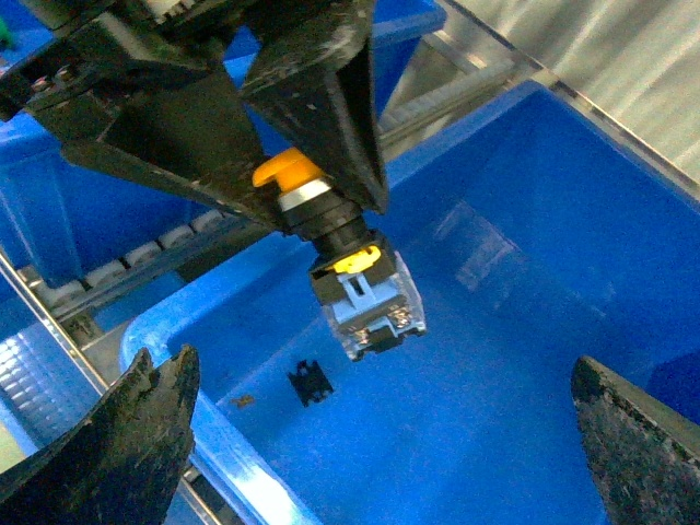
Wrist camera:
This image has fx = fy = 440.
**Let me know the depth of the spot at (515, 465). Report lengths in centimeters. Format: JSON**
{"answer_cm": 39.6}

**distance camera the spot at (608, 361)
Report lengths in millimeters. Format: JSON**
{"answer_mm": 514}

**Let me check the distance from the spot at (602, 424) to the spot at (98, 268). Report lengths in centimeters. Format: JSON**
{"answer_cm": 41.9}

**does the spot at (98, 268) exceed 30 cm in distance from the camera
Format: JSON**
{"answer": true}

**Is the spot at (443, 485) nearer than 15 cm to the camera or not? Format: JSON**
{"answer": false}

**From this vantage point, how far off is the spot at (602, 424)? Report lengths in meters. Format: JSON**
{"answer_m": 0.088}

